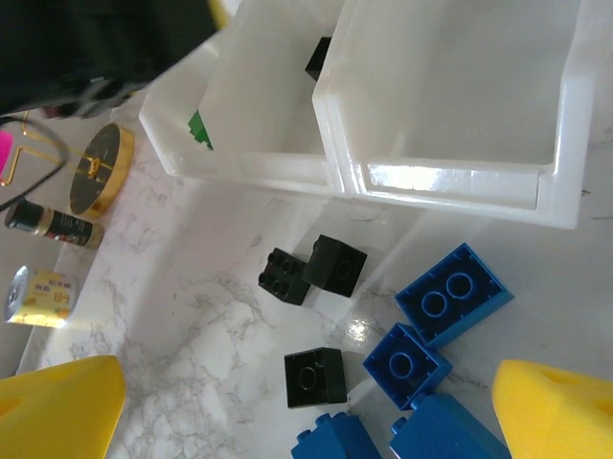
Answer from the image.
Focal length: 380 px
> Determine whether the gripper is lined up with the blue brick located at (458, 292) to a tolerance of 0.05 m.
no
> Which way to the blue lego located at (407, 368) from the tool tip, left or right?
right
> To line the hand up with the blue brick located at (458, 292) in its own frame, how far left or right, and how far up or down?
right by 0.076 m, then down by 0.036 m
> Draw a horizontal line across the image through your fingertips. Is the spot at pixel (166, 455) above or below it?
below
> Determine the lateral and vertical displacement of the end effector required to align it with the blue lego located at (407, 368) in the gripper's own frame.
right by 0.052 m, then down by 0.077 m
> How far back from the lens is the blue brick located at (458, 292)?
0.193 m
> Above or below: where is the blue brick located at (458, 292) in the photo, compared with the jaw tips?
above
